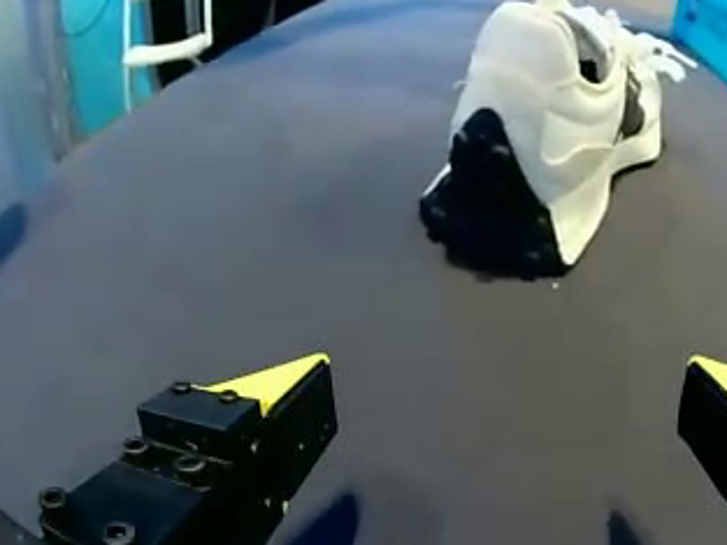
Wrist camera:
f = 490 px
Operator: Estimate depth: the shoe at <549, 114>.
Options: 0.820 m | 0.188 m | 1.714 m | 0.392 m
Robot: 0.188 m
Operator: the depth at the surface at <465, 126>?
Options: 0.561 m | 0.337 m | 0.203 m
Robot: 0.203 m
Operator: I want the one farther from the camera, the surface at <437, 212> or the surface at <228, 469>.
Options: the surface at <437, 212> | the surface at <228, 469>
Robot: the surface at <437, 212>
Operator: In the actual world, the surface at <228, 469> is how far from the shoe at <549, 114>?
Options: 0.292 m | 0.771 m | 0.180 m | 0.475 m
Robot: 0.180 m
Operator: How far apart, point to point, are the surface at <398, 207> and the surface at <437, 212>?
Options: 0.037 m | 0.009 m | 0.019 m
Robot: 0.037 m
Operator: How far does the surface at <166, 427> lie from the point of view of this shot?
Options: 0.035 m | 0.022 m | 0.054 m | 0.084 m
Robot: 0.084 m
Operator: Seen from the camera, which is farther off, the surface at <398, 207> or the surface at <507, 413>?
Options: the surface at <398, 207> | the surface at <507, 413>
Robot: the surface at <398, 207>
Operator: What depth does the camera see the surface at <426, 437> at?
Options: 0.172 m | 0.086 m
Robot: 0.172 m
